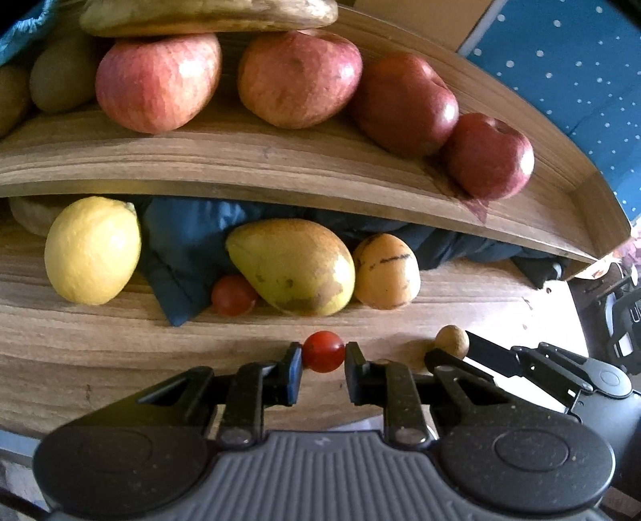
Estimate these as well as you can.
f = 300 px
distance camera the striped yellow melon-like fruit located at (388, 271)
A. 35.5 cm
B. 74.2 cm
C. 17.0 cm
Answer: C
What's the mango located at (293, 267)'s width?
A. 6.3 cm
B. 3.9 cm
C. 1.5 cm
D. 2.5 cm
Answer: A
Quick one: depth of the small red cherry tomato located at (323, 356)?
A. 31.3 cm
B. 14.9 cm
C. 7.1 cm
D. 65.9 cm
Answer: B
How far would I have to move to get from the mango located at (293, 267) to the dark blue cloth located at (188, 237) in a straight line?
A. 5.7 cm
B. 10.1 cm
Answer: A
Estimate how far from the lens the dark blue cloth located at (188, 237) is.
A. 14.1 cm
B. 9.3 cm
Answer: A
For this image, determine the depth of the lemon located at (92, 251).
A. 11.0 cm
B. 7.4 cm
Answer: A
